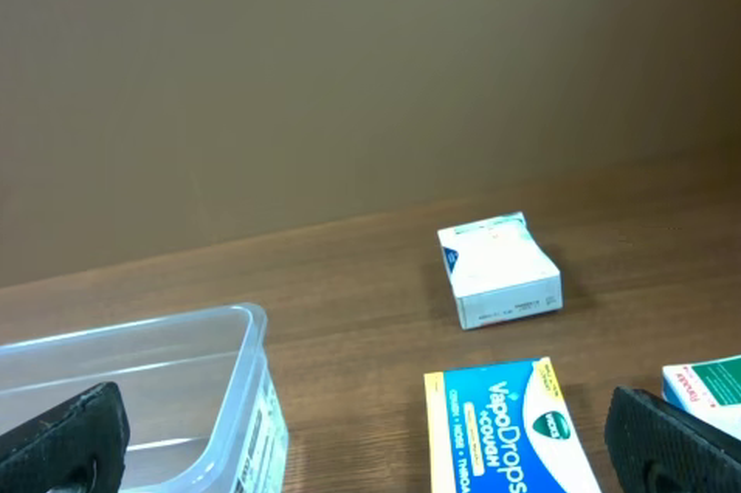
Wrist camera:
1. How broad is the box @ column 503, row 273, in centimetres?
8.0 cm
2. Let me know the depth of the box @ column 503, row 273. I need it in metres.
0.391 m
